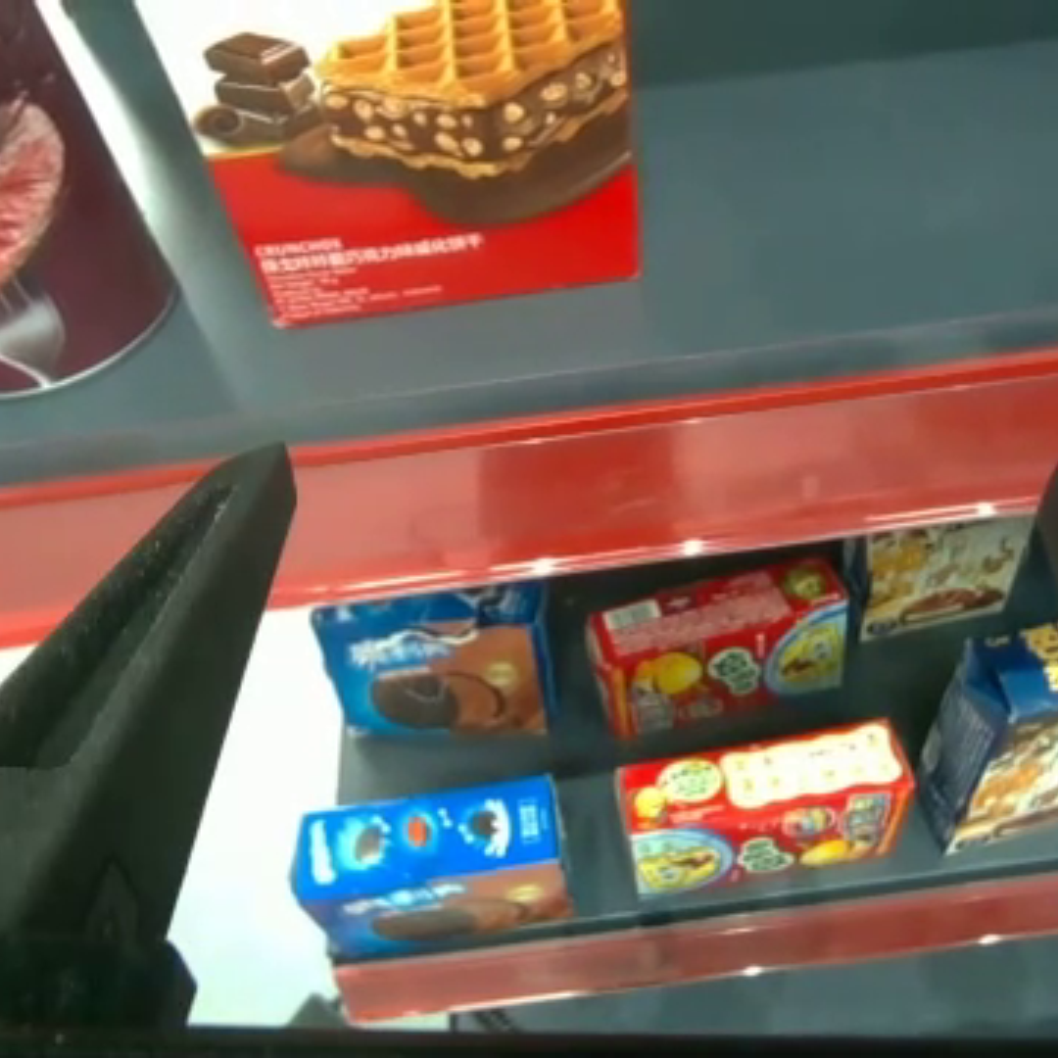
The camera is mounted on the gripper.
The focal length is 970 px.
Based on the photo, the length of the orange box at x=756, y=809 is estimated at 13.3cm.
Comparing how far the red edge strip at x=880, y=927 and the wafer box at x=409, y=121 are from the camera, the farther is the red edge strip.
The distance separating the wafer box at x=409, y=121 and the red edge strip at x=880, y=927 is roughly 45.2cm.
